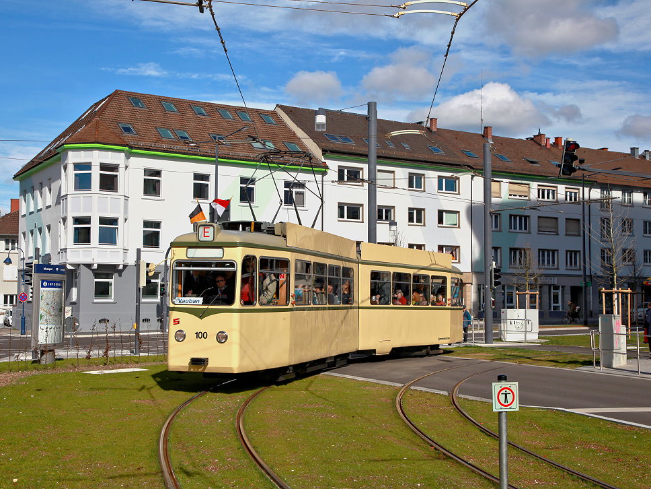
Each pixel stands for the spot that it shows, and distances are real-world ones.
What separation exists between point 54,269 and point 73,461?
15.8m

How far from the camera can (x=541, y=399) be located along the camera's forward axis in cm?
1465

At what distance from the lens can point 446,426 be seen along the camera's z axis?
37.4 feet

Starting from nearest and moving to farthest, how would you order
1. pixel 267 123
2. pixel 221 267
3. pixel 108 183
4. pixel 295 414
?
pixel 295 414
pixel 221 267
pixel 108 183
pixel 267 123

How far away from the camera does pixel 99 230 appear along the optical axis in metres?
42.5

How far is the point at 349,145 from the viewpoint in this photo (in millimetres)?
52419

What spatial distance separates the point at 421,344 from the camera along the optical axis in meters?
23.8

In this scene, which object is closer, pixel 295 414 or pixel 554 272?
pixel 295 414

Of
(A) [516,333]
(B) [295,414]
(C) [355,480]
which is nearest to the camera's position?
(C) [355,480]

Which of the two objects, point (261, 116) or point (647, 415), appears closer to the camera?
point (647, 415)

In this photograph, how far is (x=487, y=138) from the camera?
64.3 m

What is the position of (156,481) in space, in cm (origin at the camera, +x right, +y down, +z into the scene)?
(-169, 237, 781)

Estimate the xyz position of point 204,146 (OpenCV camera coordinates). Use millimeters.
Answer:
(-7032, -5700, 45552)

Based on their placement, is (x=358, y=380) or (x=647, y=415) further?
(x=358, y=380)

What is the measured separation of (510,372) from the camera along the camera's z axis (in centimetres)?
1941

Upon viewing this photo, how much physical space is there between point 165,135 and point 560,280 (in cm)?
3267

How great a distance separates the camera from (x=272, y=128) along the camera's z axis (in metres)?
52.1

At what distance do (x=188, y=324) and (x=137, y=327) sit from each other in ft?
36.1

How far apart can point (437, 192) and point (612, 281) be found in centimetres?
1527

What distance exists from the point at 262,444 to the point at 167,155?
36265mm

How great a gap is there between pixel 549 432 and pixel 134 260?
117ft

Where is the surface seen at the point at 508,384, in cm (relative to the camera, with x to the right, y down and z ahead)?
(160, 123, 689)

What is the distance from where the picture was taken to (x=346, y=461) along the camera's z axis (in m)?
8.94
